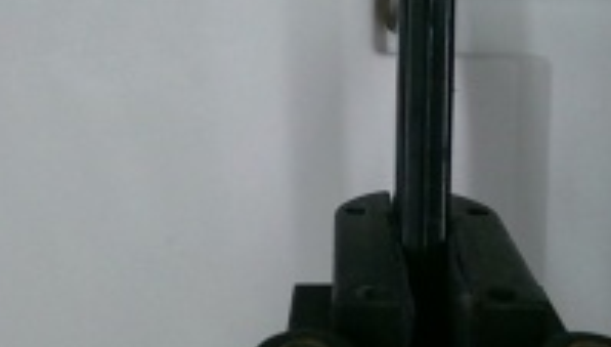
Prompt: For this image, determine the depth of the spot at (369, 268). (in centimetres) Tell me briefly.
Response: Looking through the camera, the spot at (369, 268) is about 8.4cm away.

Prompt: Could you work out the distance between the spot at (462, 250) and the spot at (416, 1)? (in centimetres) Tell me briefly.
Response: Between the spot at (462, 250) and the spot at (416, 1), the distance is 3.3cm.

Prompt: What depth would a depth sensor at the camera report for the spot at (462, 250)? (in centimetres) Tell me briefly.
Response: Seen from the camera, the spot at (462, 250) lies at a depth of 8.7cm.

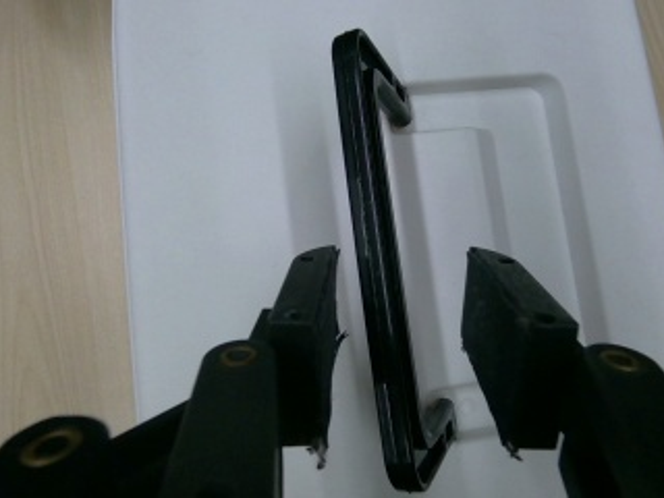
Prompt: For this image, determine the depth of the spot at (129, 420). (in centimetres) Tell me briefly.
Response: Looking through the camera, the spot at (129, 420) is about 26.6cm away.

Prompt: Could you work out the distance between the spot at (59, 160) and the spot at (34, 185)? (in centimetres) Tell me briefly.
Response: Between the spot at (59, 160) and the spot at (34, 185), the distance is 2.1cm.

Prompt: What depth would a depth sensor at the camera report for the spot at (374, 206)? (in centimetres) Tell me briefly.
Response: Seen from the camera, the spot at (374, 206) lies at a depth of 9.0cm.

